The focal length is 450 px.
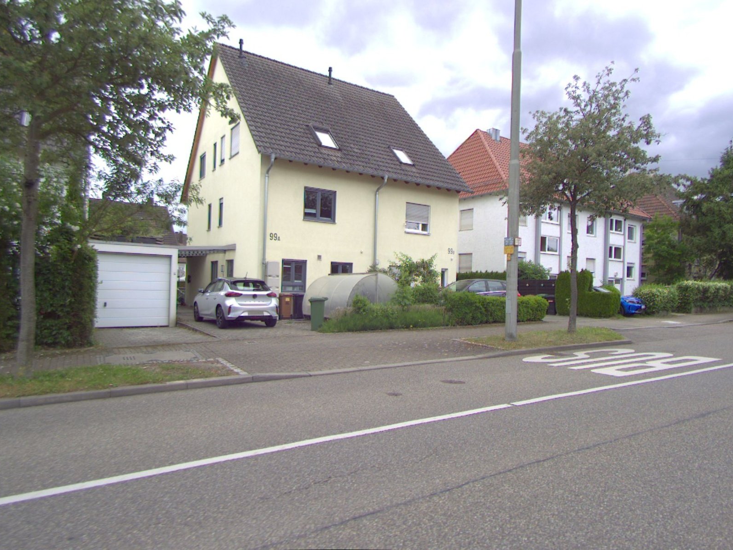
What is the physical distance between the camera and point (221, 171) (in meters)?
19.8

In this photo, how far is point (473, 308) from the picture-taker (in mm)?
15094

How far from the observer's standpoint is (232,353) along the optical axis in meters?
8.24

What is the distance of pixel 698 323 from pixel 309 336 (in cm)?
1507

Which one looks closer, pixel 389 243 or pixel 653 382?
pixel 653 382

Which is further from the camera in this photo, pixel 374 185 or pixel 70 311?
pixel 374 185

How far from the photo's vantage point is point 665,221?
39802mm

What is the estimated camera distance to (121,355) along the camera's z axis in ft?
25.0

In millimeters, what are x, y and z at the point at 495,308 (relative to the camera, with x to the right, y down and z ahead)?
(4398, 1102, 15807)

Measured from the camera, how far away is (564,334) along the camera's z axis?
1206 cm

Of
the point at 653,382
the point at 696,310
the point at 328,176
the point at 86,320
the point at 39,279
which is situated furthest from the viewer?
the point at 696,310

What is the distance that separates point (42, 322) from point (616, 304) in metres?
21.5

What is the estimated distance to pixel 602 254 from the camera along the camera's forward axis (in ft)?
109

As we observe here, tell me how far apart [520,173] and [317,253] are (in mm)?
7964

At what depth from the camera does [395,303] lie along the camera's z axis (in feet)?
44.9

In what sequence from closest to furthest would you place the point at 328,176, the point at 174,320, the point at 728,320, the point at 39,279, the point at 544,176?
1. the point at 39,279
2. the point at 544,176
3. the point at 174,320
4. the point at 328,176
5. the point at 728,320

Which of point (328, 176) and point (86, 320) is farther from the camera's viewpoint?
point (328, 176)

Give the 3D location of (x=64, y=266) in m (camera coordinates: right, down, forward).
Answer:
(-5.97, -0.17, 8.59)

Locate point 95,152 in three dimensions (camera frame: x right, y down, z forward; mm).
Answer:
(-5123, -2222, 8286)

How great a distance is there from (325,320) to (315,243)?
226 inches

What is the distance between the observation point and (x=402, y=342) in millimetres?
10337

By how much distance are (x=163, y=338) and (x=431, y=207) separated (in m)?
14.3

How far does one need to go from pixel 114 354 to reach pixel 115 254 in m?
6.99
